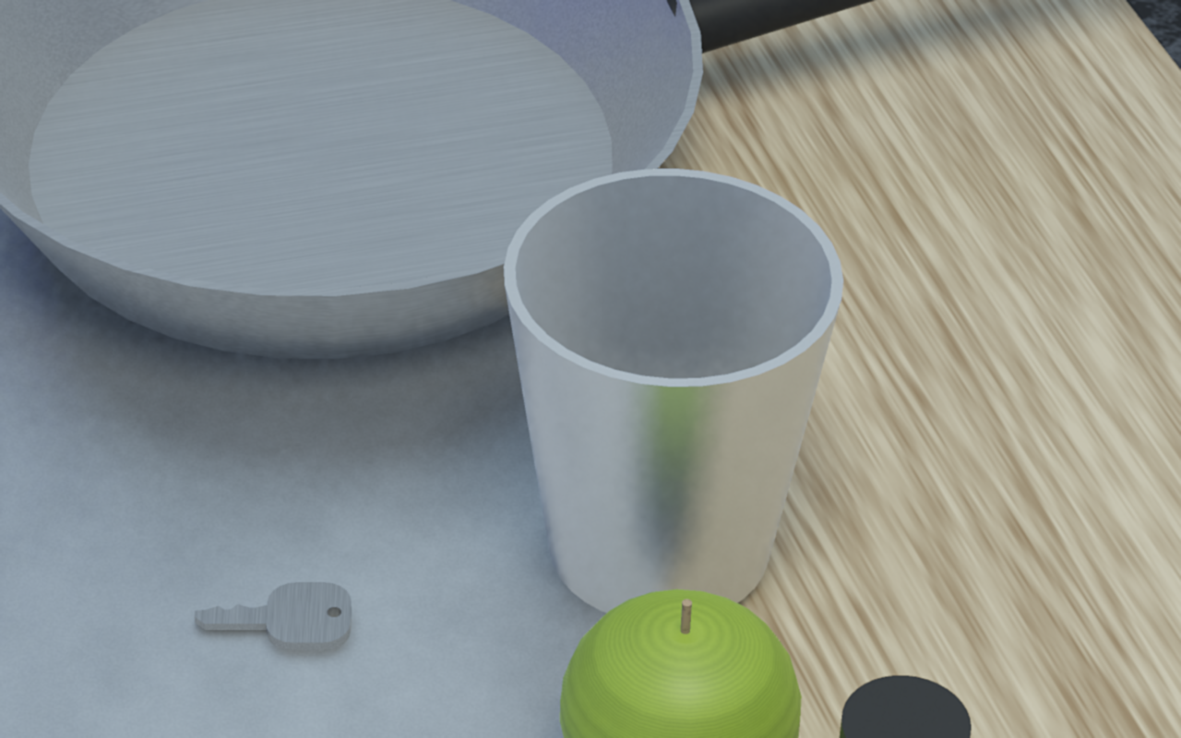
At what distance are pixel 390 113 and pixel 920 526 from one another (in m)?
0.24

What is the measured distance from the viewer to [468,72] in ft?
3.66

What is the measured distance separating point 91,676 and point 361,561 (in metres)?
0.08

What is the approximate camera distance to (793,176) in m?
1.09

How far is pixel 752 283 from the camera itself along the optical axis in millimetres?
931

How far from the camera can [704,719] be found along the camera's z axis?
0.84 m

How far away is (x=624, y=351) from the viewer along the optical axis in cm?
95.1

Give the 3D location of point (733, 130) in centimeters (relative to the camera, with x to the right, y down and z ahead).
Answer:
(4.7, -7.8, 110.6)

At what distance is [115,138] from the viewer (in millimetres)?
1083

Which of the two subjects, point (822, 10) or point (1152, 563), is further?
point (822, 10)

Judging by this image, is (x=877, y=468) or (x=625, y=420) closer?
(x=625, y=420)

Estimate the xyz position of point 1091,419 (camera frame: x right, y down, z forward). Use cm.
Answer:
(14.9, 1.5, 100.5)

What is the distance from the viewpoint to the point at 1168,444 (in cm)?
99.7

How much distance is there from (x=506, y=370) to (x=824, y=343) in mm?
155

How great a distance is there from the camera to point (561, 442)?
0.89m

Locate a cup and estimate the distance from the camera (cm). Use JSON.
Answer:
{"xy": [672, 313], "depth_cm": 94.6}

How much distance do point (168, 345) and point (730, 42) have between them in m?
0.21

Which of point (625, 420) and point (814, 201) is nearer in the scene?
point (625, 420)
